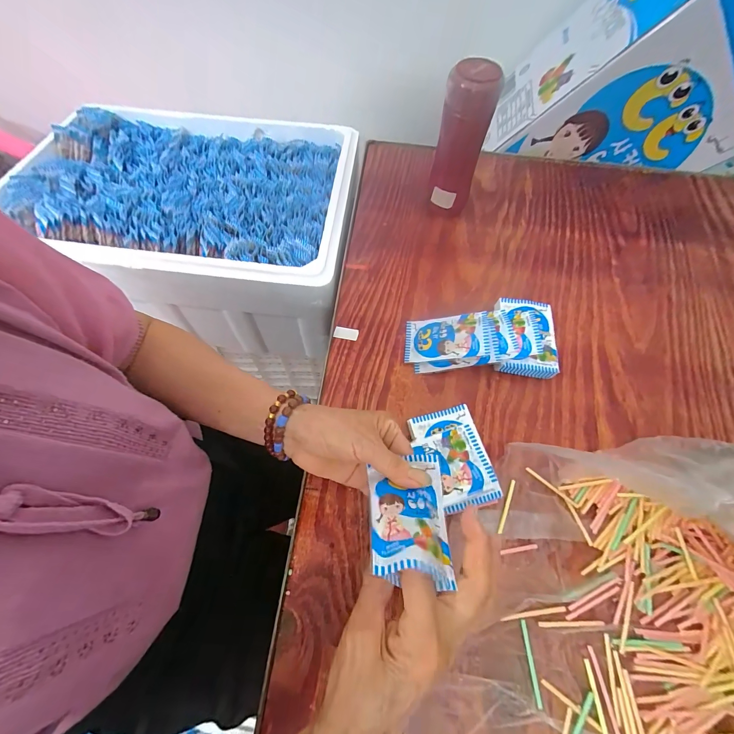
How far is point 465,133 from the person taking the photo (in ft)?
1.45

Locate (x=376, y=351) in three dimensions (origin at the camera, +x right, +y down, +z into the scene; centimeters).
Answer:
(1.3, -2.0, 43.5)

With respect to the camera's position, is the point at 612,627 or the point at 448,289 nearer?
the point at 612,627

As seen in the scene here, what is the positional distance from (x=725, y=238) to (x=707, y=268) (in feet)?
0.38

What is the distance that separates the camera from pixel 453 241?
0.53 meters

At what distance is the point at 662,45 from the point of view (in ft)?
1.55

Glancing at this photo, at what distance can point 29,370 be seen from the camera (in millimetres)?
183

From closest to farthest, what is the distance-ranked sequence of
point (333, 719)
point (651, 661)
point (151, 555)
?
point (333, 719)
point (151, 555)
point (651, 661)

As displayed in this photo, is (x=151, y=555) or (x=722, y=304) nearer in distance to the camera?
(x=151, y=555)

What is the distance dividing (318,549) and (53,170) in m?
0.75

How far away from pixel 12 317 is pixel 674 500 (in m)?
0.43

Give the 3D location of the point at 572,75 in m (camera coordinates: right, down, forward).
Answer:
(0.341, -0.482, 0.545)

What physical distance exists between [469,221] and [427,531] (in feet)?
1.60

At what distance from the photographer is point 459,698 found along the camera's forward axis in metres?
0.28

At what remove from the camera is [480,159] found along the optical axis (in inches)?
23.98

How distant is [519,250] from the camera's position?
1.722 ft

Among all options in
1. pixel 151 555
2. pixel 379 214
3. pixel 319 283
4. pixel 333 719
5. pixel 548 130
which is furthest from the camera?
pixel 548 130

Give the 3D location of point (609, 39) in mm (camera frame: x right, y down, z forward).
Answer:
(375, -504, 507)

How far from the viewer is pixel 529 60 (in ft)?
2.08

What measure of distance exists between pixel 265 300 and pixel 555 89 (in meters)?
0.61

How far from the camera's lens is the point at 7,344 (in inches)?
7.02

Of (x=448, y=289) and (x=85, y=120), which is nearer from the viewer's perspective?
(x=448, y=289)

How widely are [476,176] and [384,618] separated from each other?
663mm
